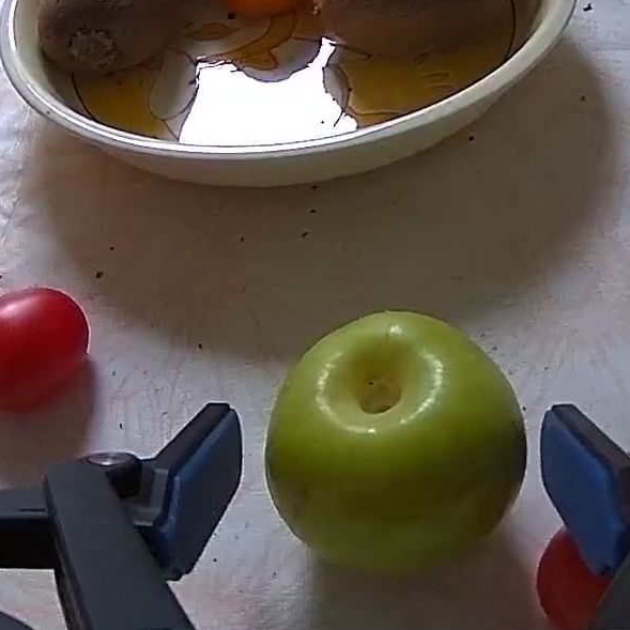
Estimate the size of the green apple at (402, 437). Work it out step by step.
Physical span ~ 4.4 cm
Opposite edges: (301, 539), (485, 355)
Span in the image = sqrt((485 - 301)**2 + (539 - 355)**2) = 260 px
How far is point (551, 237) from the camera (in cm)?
22.3
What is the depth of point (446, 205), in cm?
23.1
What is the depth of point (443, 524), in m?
0.120
